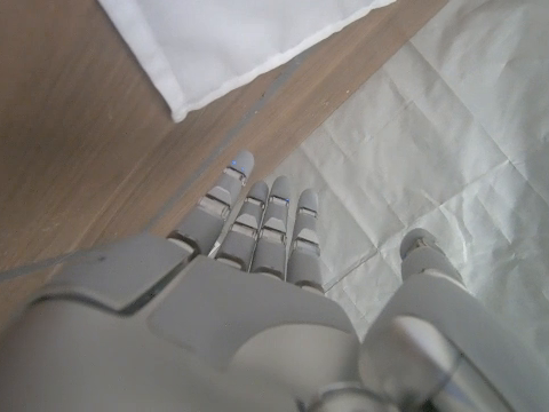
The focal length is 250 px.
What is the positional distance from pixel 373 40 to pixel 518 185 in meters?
0.307

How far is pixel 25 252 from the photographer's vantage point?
21.0cm

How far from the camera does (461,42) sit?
39.6 centimetres

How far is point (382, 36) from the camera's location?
0.337 meters

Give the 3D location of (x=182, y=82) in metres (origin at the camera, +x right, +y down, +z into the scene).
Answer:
(-0.059, -0.073, 0.171)

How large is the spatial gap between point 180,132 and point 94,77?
0.084 meters

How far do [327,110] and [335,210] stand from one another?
174 mm

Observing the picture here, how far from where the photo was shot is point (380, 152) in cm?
46.0

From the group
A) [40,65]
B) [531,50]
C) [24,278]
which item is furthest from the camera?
[531,50]

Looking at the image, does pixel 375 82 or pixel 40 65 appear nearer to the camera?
pixel 40 65

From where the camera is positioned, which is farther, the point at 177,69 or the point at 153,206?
the point at 153,206

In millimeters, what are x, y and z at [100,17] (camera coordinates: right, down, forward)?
(-74, -73, 114)

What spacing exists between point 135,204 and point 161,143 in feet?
0.279

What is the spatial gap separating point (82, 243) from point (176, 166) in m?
0.115

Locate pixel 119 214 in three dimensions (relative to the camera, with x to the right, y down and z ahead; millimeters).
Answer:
(-153, 8, 261)

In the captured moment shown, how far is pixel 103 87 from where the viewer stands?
5.54 inches

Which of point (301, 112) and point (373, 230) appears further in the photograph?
point (373, 230)

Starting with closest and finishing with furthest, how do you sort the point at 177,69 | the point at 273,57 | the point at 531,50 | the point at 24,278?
the point at 177,69, the point at 273,57, the point at 24,278, the point at 531,50

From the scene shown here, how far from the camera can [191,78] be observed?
0.566 feet

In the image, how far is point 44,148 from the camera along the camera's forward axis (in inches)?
5.77

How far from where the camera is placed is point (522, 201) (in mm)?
377

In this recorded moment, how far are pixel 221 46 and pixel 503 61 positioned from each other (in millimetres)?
446

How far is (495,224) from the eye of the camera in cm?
39.9
